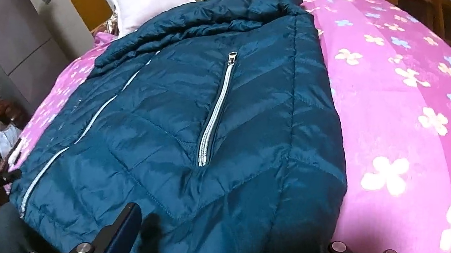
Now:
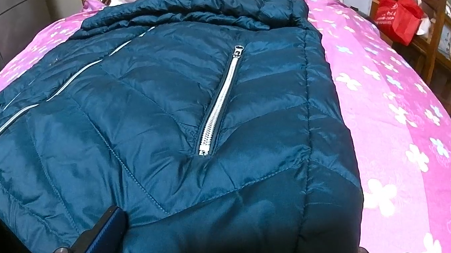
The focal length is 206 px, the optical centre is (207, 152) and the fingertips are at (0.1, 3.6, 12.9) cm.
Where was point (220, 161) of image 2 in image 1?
[213, 169]
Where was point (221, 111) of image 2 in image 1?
[216, 122]
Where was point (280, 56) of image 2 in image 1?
[269, 53]
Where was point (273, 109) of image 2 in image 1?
[260, 111]
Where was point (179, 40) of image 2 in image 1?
[179, 61]
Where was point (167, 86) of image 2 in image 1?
[170, 110]
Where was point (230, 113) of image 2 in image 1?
[223, 123]
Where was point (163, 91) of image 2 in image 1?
[167, 115]
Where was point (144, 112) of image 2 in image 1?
[152, 137]
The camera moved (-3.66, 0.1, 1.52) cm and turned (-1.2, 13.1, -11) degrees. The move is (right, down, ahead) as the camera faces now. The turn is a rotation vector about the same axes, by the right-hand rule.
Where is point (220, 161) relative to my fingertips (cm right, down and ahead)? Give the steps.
Same point in image 1: (213, 169)
Lens distortion: small
With the camera's turn undone = (213, 169) rotated by (1.2, -13.1, 11) degrees = (163, 161)
Parallax in x = 163 - 220 = -57 px
Pixels from centre = 163 - 207 = -44 px
Depth = (focal length * move right - pixels from centre * move ahead) / parallax = (206 * (-3.66) - (-44) * 1.52) / (-57) = (-753.96 - (-66.88)) / (-57) = -687.08 / (-57) = 12.1 cm
Right of the camera = (x - centre x) * depth / focal length = (220 - 207) * 12.1 / 206 = 0.8 cm
Down from the camera = (y - centre y) * depth / focal length = (161 - 152) * 12.1 / 206 = 0.5 cm
Offset = (right, down, depth) - fingertips = (0.8, 0.5, 12.1) - (0.1, 3.6, 12.9) = (0.7, -3.1, -0.8) cm
Between the fingers? no
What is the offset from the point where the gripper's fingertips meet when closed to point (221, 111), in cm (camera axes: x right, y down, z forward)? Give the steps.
Same point in image 1: (216, 122)
Lens distortion: small
With the camera's turn undone = (216, 122) rotated by (1.2, -13.1, 11) degrees = (175, 115)
Parallax in x = 175 - 221 = -46 px
Pixels from centre = 175 - 207 = -32 px
Depth = (focal length * move right - pixels from centre * move ahead) / parallax = (206 * (-3.66) - (-32) * 1.52) / (-46) = (-753.96 - (-48.64)) / (-46) = -705.32 / (-46) = 15.3 cm
Right of the camera = (x - centre x) * depth / focal length = (221 - 207) * 15.3 / 206 = 1.0 cm
Down from the camera = (y - centre y) * depth / focal length = (111 - 152) * 15.3 / 206 = -3.0 cm
Offset = (right, down, depth) - fingertips = (1.0, -3.0, 15.3) - (0.1, 3.6, 12.9) = (0.9, -6.6, 2.4) cm
Between the fingers? no
